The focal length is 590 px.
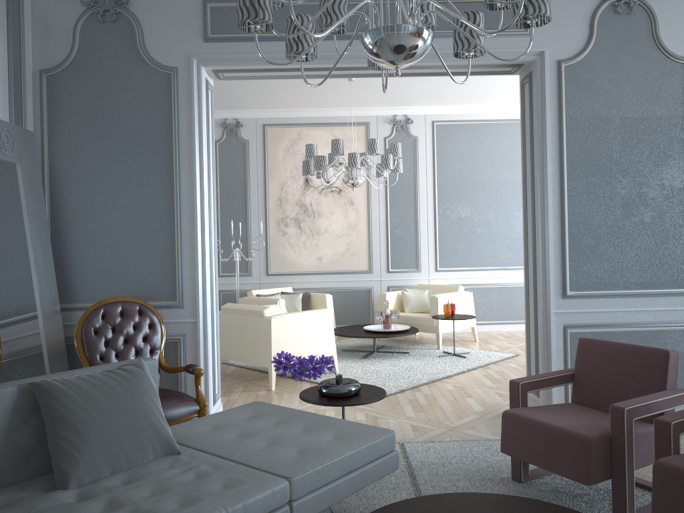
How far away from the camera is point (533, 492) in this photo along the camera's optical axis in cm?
255

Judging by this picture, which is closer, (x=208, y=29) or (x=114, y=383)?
(x=114, y=383)

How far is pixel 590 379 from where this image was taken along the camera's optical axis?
2737mm

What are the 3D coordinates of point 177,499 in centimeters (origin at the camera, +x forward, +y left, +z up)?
(172, 48, -74)

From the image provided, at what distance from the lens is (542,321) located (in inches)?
142

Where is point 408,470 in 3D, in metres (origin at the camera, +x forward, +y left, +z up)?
(2.84, -0.32, -1.08)

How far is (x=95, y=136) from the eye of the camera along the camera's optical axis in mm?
3540

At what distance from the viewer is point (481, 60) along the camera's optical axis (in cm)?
359

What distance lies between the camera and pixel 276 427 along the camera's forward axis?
2.38 meters

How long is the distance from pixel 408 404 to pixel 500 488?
145cm

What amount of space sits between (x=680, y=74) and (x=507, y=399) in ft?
7.70

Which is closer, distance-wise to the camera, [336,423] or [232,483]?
[232,483]

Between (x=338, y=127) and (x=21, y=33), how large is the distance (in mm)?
4206

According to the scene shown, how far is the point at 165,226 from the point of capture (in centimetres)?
355

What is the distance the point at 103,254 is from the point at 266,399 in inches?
61.1

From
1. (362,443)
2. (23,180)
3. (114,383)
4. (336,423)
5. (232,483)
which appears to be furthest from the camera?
(23,180)

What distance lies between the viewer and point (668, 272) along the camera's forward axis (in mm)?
3591

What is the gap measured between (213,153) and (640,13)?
109 inches

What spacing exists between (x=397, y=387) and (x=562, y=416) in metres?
2.09

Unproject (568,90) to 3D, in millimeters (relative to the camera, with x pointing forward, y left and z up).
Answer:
(3582, -1371, 941)

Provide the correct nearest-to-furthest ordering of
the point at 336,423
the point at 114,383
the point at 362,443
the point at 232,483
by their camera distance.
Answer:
the point at 232,483
the point at 114,383
the point at 362,443
the point at 336,423

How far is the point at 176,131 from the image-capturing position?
353 cm
